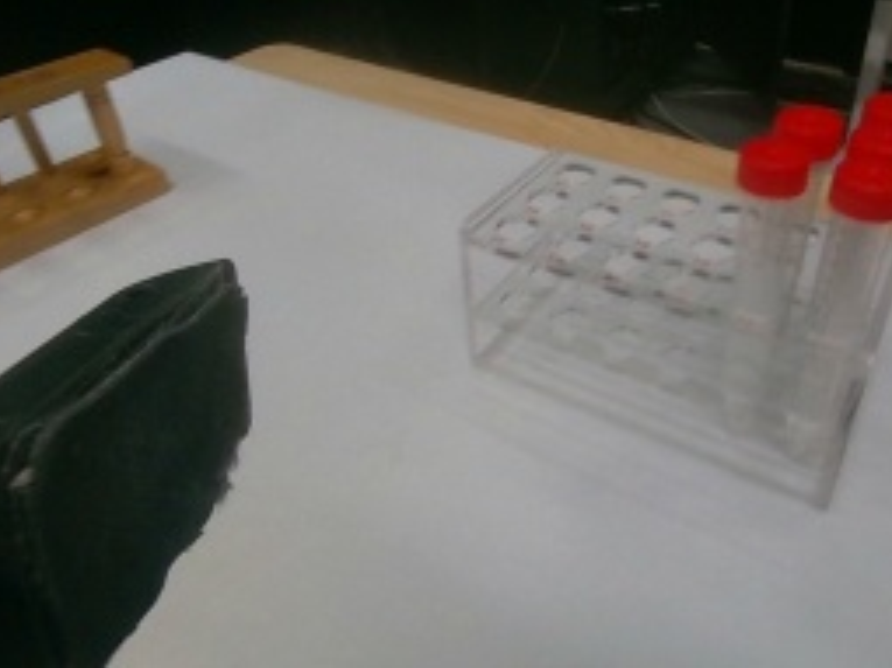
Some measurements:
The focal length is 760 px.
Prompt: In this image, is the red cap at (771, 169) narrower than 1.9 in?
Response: Yes.

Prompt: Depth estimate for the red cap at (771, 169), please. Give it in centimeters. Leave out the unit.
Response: 22.0

